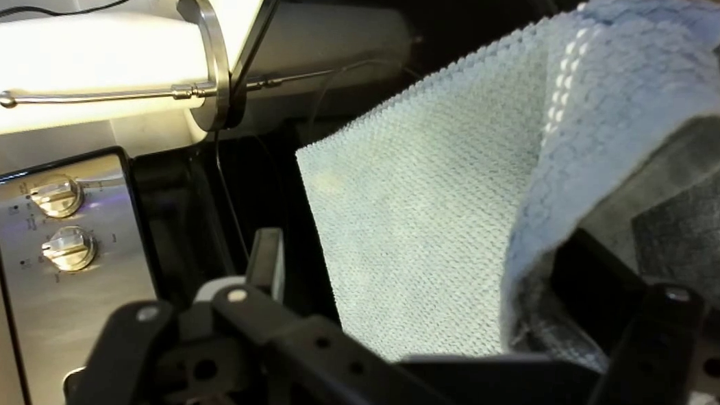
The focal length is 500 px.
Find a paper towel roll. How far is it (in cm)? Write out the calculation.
Position in the image: (116, 51)
Endpoints: (48, 18), (62, 125)
Size in pixels = sqrt((62 - 48)**2 + (125 - 18)**2) = 108 px
Real size ~ 11.5 cm
Depth = focal length * real size / size in pixels = 500 * 11.5 / 108 = 53.2 cm
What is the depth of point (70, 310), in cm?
57.3
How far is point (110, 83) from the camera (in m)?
0.536
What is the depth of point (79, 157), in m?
0.628
